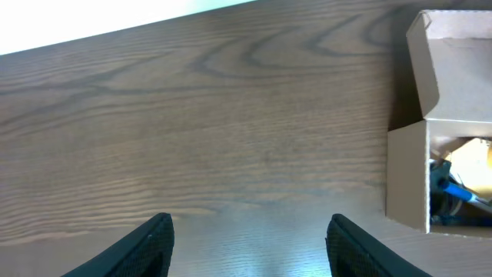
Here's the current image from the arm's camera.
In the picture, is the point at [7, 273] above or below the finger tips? below
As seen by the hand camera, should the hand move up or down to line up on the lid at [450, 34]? up
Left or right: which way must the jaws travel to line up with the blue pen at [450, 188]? right
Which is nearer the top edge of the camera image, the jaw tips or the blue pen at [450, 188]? the blue pen at [450, 188]
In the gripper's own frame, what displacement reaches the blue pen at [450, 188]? right: 11.2 in, down: 5.6 in, forward: 8.3 in
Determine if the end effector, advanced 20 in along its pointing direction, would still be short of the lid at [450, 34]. no
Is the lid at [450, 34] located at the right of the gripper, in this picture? yes
